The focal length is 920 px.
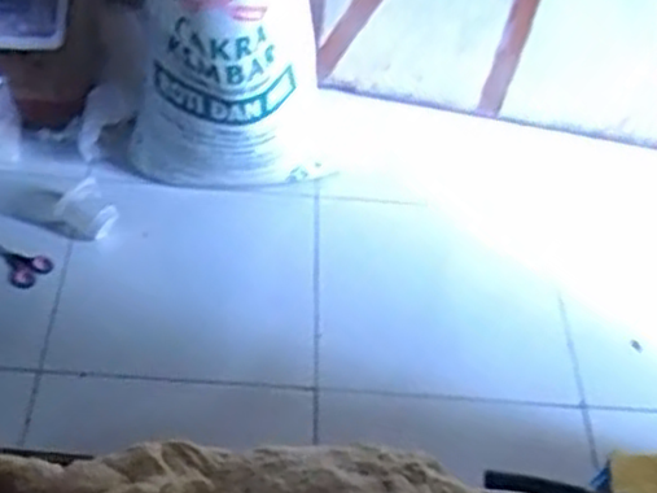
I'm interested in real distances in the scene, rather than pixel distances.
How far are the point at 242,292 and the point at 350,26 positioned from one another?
61.6 cm

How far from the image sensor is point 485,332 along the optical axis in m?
1.599

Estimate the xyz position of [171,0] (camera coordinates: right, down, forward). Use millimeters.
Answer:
(-243, -381, 1412)

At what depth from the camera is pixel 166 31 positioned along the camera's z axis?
1.440 meters

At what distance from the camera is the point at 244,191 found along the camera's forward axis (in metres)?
1.524

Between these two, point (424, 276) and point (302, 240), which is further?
point (424, 276)

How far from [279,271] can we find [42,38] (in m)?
0.544

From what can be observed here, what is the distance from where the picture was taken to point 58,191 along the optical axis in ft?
4.992

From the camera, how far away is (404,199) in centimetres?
172.3

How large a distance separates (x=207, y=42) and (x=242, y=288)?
0.404 metres

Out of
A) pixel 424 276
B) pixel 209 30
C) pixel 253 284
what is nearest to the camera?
pixel 209 30

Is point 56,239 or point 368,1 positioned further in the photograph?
point 368,1

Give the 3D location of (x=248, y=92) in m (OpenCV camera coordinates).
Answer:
(-0.125, -0.238, 1.415)

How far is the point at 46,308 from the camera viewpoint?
54.63 inches

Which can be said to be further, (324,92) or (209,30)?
(324,92)

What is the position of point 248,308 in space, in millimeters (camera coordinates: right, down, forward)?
(-132, 101, 1496)

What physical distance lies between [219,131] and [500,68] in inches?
25.24

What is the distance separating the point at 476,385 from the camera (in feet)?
5.071

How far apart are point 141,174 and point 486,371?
2.228 ft

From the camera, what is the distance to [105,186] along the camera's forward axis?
156.6 centimetres

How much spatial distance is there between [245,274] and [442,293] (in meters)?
0.382

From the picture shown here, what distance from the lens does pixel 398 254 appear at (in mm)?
1714

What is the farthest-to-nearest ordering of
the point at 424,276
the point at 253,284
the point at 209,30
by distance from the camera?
1. the point at 424,276
2. the point at 253,284
3. the point at 209,30
